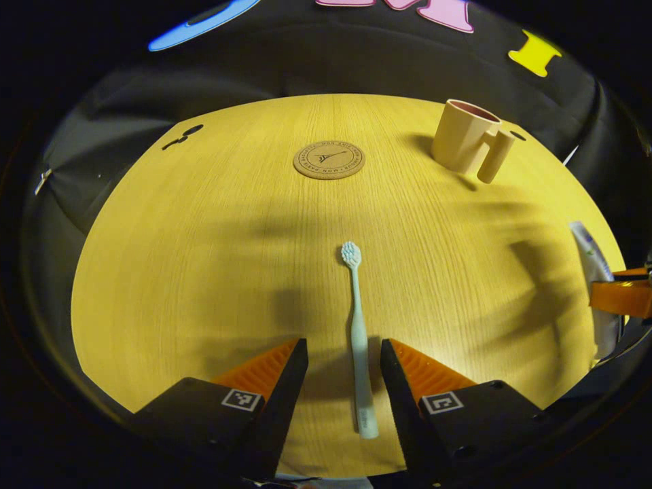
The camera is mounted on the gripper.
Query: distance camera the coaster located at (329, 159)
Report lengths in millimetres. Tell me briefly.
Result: Measured from the camera, the coaster located at (329, 159) is 258mm away.
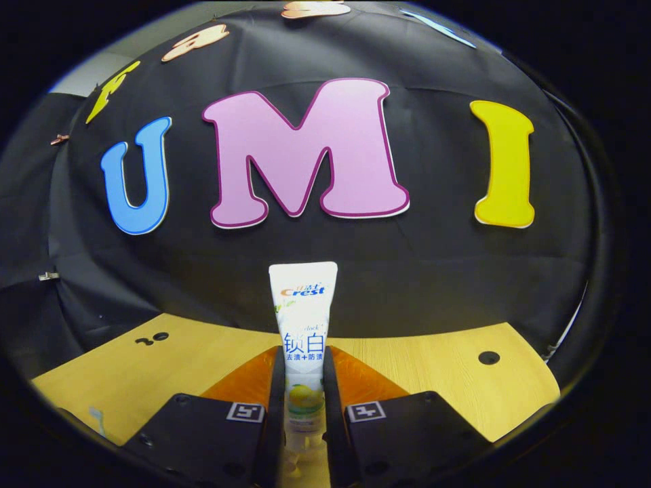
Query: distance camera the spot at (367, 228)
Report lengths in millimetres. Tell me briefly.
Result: Measured from the camera, the spot at (367, 228) is 363mm away.
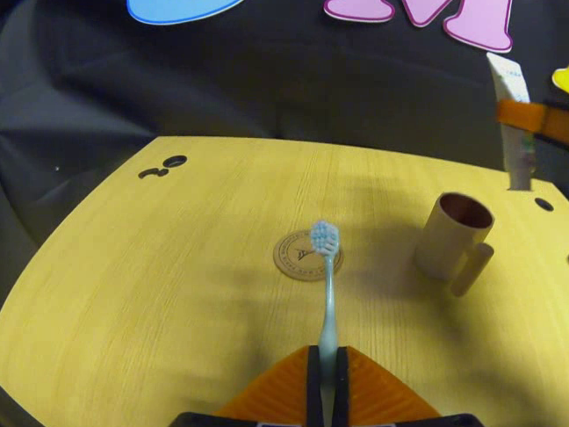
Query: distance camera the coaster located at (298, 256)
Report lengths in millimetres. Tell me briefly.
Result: Measured from the camera, the coaster located at (298, 256) is 358mm away.
